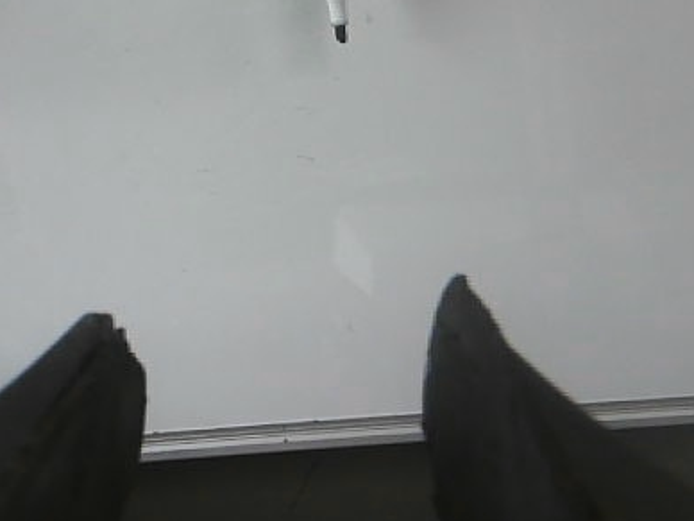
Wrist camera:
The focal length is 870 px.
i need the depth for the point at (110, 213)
0.405m
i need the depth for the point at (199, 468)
0.483m
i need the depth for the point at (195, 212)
0.409m
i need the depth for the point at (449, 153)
0.407m
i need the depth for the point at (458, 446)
0.109m
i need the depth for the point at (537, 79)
0.392m
